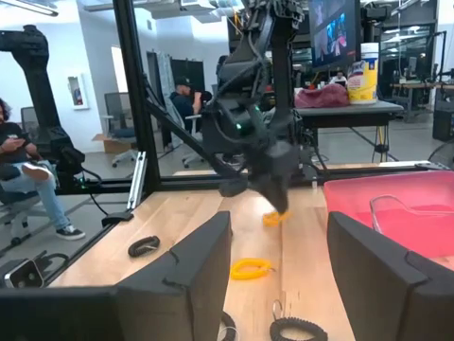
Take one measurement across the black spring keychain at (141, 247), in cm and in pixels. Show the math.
True size ≈ 5.3 cm
Endpoints: (128, 253), (159, 240)
Size in the image = √((159 − 128)² + (253 − 240)²) = 34 px
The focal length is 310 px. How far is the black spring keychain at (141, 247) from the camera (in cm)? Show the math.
Distance = focal length × true size ÷ size in the image = 310 × 5.3 ÷ 34 = 48.3 cm
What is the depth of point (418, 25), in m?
4.777
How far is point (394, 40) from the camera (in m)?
4.922
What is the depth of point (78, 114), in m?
4.645
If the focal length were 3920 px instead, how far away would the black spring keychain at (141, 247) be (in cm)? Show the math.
Distance = focal length × true size ÷ size in the image = 3920 × 5.3 ÷ 34 = 611.1 cm
